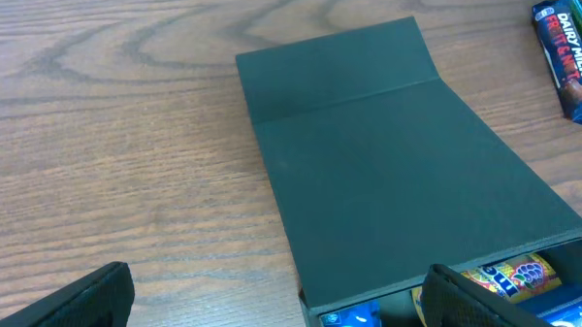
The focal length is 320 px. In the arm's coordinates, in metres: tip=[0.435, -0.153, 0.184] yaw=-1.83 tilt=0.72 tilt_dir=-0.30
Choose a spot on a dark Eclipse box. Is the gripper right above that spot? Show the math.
Dark Eclipse box: at (408, 193)
Spot straight below the gripper: (262, 262)
Offset right in the picture: about 0.113 m
Offset up in the picture: about 0.054 m
Picture right, in the arm's axes = (cos(yaw), sin(yaw)) = (cos(-1.83), sin(-1.83)) = (-0.256, -0.967)
Picture up, in the arm's axes = (-sin(yaw), cos(yaw)) = (0.967, -0.256)
Move = offset right * picture right + offset up * picture up = 0.113 * (-0.256, -0.967) + 0.054 * (0.967, -0.256) = (0.023, -0.123) m
New position = tip + move = (0.435, -0.153) + (0.023, -0.123) = (0.458, -0.276) m
Length of the move = sqrt(0.023^2 + (-0.123)^2) = 0.125 m
Lined up (within 0.02 m)? 0.125 >= 0.02, so no
